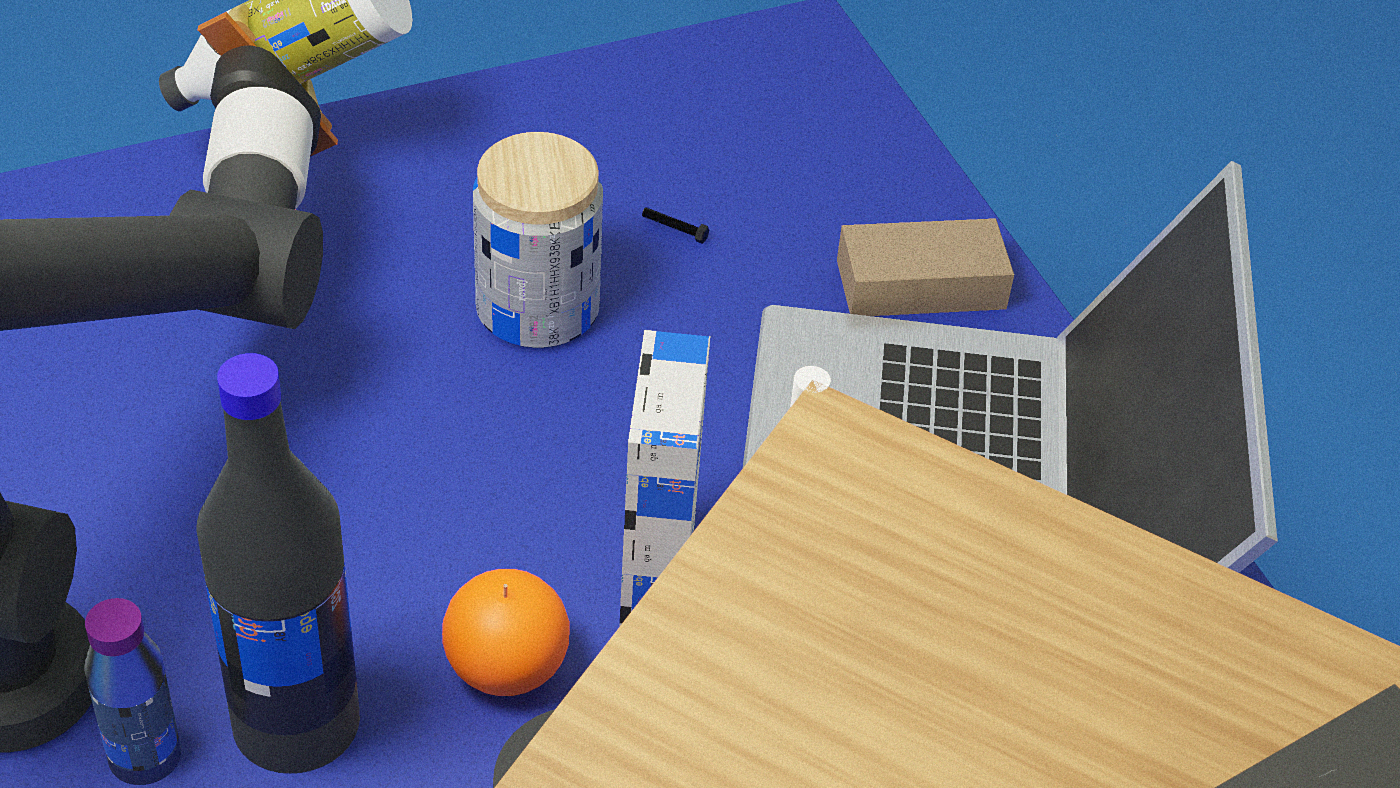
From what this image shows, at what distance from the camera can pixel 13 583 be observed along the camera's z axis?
3.850 feet

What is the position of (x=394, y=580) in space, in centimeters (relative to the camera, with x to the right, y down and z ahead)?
(-19.4, 11.9, 137.3)

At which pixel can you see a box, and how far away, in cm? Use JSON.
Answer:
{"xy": [662, 458], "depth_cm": 123.5}

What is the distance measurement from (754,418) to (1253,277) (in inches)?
56.16

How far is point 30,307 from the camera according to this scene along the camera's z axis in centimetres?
110.7

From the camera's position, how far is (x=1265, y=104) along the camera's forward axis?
2964 millimetres

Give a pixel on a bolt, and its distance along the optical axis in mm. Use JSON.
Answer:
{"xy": [678, 224], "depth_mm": 1604}

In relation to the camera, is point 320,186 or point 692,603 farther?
point 320,186

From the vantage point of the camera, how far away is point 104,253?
117.0cm

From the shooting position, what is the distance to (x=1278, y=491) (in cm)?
247.9

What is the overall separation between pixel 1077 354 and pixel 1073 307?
118.8 cm

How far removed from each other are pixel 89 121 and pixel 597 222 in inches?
60.59

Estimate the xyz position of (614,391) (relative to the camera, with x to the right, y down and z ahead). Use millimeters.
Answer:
(-59, -2, 1497)

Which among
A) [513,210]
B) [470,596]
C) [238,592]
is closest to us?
[238,592]

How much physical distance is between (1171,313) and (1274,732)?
0.837 m

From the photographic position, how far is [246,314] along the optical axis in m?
1.365

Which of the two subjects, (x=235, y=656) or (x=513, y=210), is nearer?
(x=235, y=656)

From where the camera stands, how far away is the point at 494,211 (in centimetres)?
143.9

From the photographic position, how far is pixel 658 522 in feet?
4.188
